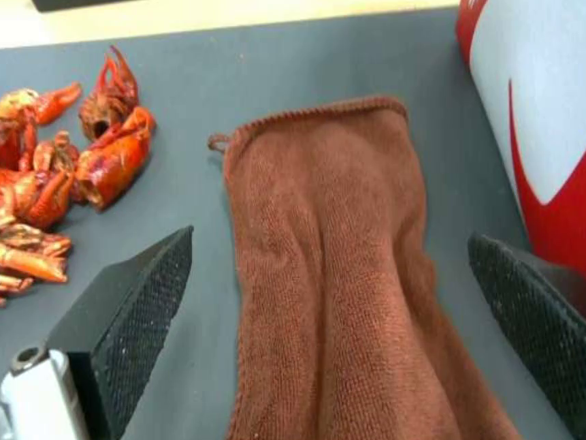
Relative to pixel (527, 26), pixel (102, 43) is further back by 255mm.
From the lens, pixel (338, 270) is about 134mm away.
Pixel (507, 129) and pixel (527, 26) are 41mm apart.
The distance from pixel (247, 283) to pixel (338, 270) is 45mm.
